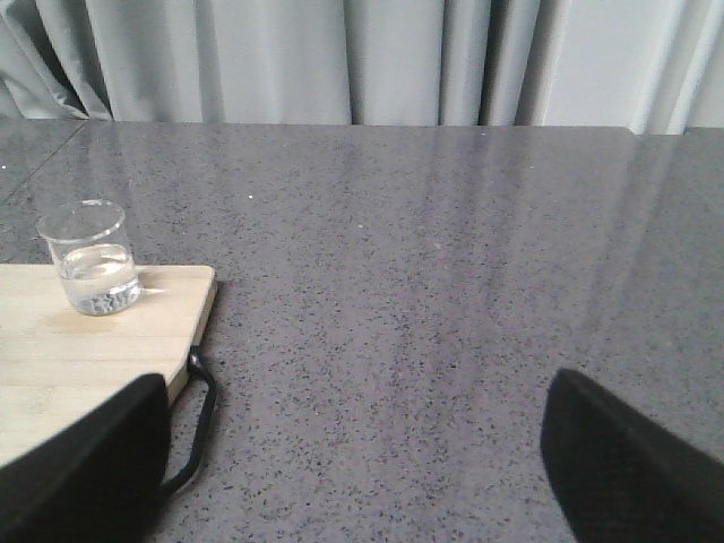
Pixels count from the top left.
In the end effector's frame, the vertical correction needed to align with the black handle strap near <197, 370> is 4.3 inches down.
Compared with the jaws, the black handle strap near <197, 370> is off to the left.
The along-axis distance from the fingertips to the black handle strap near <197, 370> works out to 7.5 inches.
